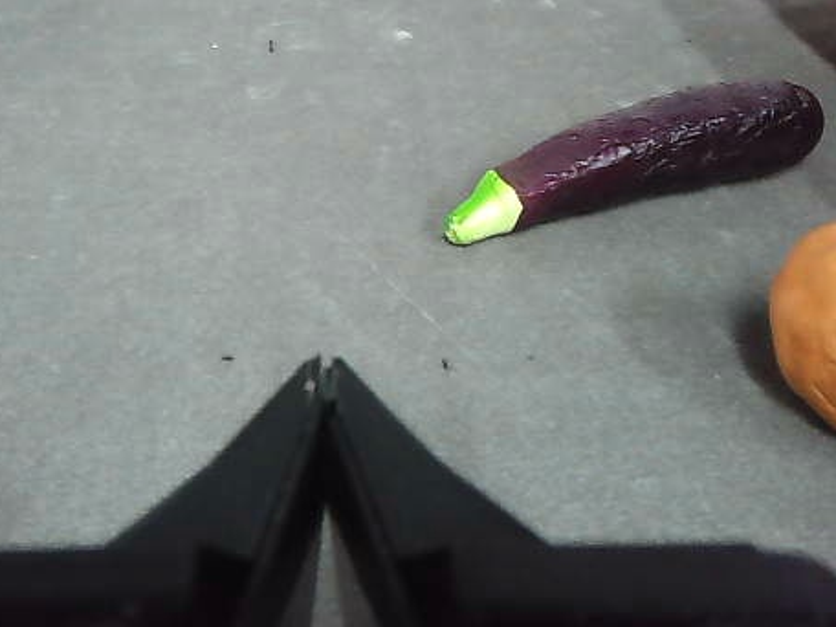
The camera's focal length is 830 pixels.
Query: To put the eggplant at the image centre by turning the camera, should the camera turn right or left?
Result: Right.
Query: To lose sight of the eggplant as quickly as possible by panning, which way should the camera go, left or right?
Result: Left.
